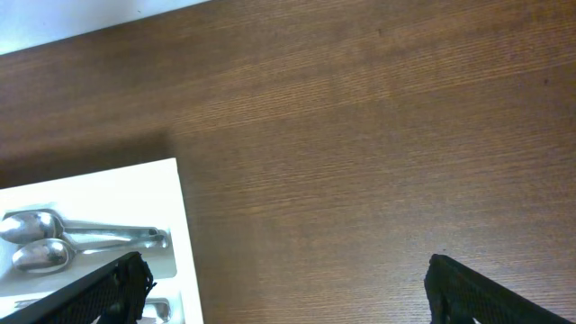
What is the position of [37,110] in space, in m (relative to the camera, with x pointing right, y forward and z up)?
(-0.315, 0.367, 0.064)

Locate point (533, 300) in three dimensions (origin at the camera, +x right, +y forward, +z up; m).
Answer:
(0.226, 0.264, -0.127)

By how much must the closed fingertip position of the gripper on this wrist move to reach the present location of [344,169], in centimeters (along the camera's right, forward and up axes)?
(6.1, 20.6, 2.6)

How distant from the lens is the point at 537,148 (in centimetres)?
26.7

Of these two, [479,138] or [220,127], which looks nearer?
[479,138]

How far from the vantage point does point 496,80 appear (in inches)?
10.86

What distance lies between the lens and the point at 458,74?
282 mm

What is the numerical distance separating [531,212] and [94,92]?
484 millimetres

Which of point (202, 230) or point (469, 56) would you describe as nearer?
point (469, 56)

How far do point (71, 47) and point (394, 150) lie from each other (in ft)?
1.327

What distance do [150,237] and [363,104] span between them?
27.2cm

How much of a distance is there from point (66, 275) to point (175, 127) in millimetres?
214

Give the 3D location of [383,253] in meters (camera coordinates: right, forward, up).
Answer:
(0.098, 0.291, -0.092)

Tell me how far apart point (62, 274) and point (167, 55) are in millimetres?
282

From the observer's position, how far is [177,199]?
1.032 ft

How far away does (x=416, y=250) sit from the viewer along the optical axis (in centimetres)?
28.5

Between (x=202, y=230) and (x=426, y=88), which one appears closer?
(x=426, y=88)

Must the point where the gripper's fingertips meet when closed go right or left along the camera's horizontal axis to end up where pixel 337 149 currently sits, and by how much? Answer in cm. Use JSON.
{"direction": "right", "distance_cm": 5.4}

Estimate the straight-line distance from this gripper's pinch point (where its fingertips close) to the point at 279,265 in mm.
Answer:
229

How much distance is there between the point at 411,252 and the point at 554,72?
0.696ft

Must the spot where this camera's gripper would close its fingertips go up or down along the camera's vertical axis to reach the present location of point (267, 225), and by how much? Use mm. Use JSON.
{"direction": "down", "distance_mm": 35}

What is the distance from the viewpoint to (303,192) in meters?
0.308

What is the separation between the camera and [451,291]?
0.265 feet

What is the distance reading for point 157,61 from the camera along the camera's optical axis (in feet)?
1.109

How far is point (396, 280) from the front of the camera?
288 millimetres
